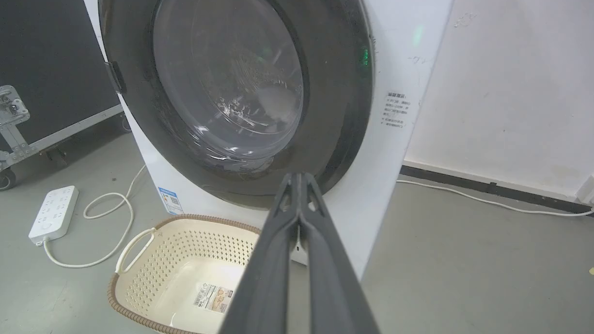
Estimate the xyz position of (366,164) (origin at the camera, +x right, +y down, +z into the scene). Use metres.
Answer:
(0.109, -0.004, 0.378)

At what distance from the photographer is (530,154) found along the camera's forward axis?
74.7 cm

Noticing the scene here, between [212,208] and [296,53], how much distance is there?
47.2 centimetres

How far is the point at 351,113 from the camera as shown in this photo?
0.29 metres

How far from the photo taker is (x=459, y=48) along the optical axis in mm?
683

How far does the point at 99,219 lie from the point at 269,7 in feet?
2.85

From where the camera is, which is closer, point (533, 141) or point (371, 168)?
point (371, 168)

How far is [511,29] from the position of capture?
615 mm

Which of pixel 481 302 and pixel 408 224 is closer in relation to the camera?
pixel 481 302

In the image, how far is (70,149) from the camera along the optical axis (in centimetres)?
112.1

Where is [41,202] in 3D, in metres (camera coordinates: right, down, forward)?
(-0.953, 0.134, 0.825)

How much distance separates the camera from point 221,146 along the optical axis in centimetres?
47.8

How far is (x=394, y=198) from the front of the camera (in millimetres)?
858

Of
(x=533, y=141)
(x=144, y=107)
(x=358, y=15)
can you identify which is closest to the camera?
(x=358, y=15)

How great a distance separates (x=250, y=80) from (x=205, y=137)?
160 mm

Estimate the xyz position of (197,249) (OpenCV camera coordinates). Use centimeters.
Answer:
(-26.7, 22.0, 62.8)

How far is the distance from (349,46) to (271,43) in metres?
0.14

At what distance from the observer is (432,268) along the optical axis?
0.64 m

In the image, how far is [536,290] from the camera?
0.59 metres

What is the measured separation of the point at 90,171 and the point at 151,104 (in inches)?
31.80

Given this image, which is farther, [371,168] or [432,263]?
[432,263]

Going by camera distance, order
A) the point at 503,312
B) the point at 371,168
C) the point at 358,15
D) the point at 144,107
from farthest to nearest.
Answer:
the point at 503,312 → the point at 144,107 → the point at 371,168 → the point at 358,15

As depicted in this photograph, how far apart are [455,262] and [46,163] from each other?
1.67 metres
